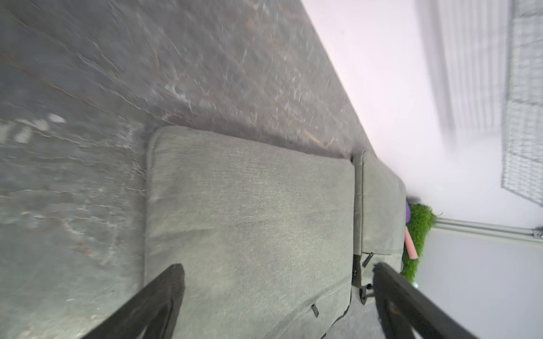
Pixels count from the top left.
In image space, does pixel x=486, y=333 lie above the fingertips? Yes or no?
No.
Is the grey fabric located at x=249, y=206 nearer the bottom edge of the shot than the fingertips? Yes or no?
No.
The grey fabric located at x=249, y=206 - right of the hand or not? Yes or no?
No.
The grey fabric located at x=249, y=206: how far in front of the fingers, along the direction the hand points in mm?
Around 122 mm to go.
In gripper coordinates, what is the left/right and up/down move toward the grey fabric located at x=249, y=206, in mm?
It's 29 mm to the left and 55 mm down in the gripper's frame.
